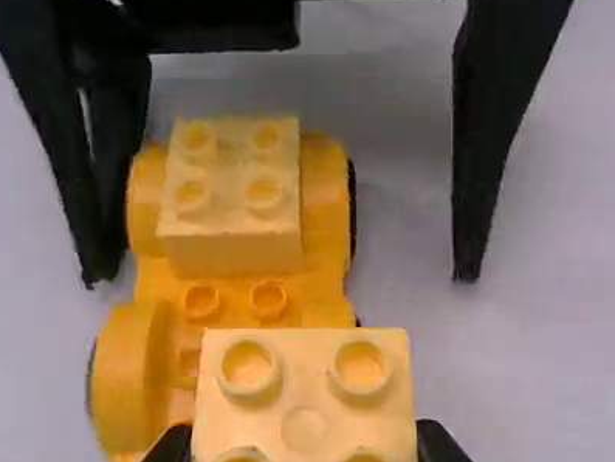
Between pixel [276, 200] and pixel [360, 352], the greater distance from the camera belongs to pixel [276, 200].
The distance of pixel [276, 200] from pixel [120, 371] is about 5 cm.
Pixel [313, 317] sits 14 cm from the camera.
Seen from the camera, pixel [412, 424] lies at a depth of 8 cm.
Between pixel [51, 27] and pixel [22, 237], the object deeper in the scene is pixel [22, 237].
The distance between the lens and pixel [120, 371] is 13 cm.
